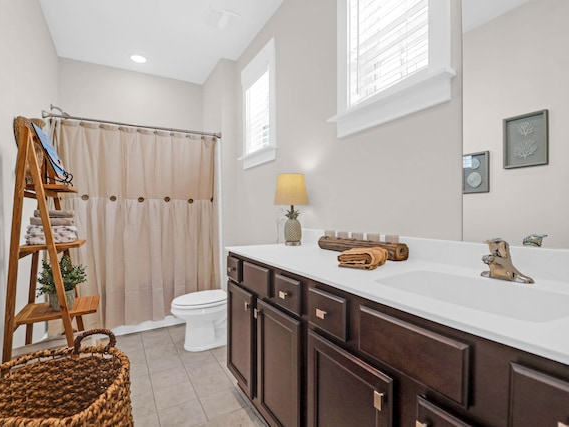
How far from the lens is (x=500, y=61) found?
3.50ft

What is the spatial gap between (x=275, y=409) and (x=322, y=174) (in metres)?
1.33

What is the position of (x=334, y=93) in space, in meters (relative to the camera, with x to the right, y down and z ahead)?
(0.31, -0.74, 1.86)

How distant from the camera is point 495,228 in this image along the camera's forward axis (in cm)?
108

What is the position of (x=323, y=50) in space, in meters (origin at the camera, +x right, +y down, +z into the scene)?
(0.25, -1.04, 1.93)

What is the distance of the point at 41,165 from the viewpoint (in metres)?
1.81

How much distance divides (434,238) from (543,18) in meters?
0.84

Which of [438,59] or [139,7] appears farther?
[139,7]

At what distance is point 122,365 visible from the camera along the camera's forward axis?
3.50 feet

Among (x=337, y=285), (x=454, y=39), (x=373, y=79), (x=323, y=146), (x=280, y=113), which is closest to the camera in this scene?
(x=337, y=285)

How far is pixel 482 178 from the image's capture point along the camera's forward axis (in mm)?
1121

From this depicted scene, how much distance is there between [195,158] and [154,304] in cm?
151

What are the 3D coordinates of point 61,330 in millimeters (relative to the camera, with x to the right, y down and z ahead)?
(-1868, 982, 2628)

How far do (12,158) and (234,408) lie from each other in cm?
194

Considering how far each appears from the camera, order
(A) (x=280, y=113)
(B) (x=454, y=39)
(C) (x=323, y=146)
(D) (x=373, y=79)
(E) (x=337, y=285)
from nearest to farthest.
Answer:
(E) (x=337, y=285) < (B) (x=454, y=39) < (D) (x=373, y=79) < (C) (x=323, y=146) < (A) (x=280, y=113)

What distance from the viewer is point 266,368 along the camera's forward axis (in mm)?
1462

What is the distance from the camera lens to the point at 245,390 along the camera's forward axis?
5.48 ft

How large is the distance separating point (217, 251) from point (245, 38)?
212 centimetres

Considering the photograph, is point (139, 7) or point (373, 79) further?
point (139, 7)

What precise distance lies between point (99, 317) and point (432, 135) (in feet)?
9.99

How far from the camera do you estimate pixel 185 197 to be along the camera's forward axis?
3165 millimetres

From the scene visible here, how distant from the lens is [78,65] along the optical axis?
3.30 metres
